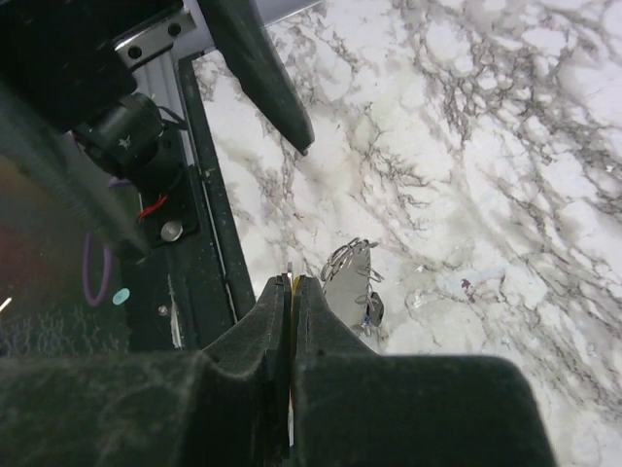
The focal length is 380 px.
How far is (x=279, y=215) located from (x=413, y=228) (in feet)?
0.519

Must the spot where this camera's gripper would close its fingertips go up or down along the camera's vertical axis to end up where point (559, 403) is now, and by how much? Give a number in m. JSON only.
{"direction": "down", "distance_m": 0.121}

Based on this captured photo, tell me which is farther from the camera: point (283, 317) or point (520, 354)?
point (520, 354)

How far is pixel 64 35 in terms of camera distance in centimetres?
14.2

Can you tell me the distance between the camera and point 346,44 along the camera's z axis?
564mm

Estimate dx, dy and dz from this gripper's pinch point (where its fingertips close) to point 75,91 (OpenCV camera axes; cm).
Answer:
(-9.3, -7.9, 0.7)

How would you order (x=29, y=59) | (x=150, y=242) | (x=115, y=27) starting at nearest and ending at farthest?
(x=29, y=59) < (x=115, y=27) < (x=150, y=242)

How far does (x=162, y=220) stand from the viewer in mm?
492

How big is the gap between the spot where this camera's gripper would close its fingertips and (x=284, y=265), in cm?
28.4

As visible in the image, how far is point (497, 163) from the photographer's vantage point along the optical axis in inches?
16.68

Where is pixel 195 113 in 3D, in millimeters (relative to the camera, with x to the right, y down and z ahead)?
(-181, -188, 580)

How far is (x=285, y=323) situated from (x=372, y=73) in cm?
50.3

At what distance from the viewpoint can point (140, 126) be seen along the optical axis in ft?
1.362

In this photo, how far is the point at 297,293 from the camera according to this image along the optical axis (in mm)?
119

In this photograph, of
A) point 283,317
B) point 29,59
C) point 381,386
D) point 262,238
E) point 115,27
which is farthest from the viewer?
point 262,238

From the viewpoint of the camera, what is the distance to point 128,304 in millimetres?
455

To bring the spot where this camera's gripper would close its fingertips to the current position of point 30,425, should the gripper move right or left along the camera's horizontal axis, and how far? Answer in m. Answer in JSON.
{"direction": "left", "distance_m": 0.016}

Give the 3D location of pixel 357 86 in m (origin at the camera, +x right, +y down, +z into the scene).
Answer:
(0.059, -0.206, 0.522)

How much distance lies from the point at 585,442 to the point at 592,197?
23.0cm

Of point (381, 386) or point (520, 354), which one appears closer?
point (381, 386)

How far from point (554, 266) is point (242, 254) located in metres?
0.329

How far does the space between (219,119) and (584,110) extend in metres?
0.467

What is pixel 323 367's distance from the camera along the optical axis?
3.2cm

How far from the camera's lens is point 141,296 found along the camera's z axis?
455 millimetres

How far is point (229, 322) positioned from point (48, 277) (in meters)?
0.275

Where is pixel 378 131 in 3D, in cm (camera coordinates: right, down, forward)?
(8.1, -13.2, 48.0)

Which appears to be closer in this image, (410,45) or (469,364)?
(469,364)
